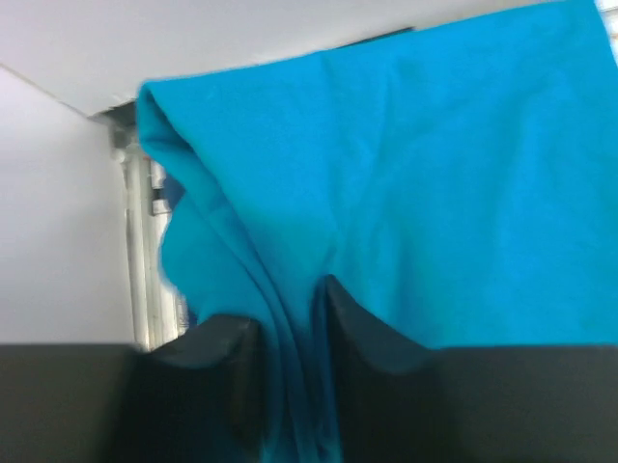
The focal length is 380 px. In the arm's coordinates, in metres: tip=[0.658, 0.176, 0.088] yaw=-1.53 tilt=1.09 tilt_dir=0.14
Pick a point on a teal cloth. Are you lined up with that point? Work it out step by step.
Teal cloth: at (291, 319)
Spot straight below the gripper: (297, 280)
Error right in the image ≈ 0.003 m
Error up in the image ≈ -0.015 m
Image right, in the arm's axes = (cos(yaw), sin(yaw)) = (cos(-1.53), sin(-1.53)) = (0.041, -0.999)
Image up, in the arm's axes = (-sin(yaw), cos(yaw)) = (0.999, 0.041)
Move = error right * image right + error up * image up = 0.003 * (0.041, -0.999) + (-0.015) * (0.999, 0.041) = (-0.015, -0.004) m
New position = tip + move = (0.658, 0.176) + (-0.015, -0.004) = (0.643, 0.172) m
Length of the move = sqrt((-0.015)^2 + (-0.004)^2) = 0.016 m
Lined up (within 0.02 m)? 0.016 < 0.02, so yes
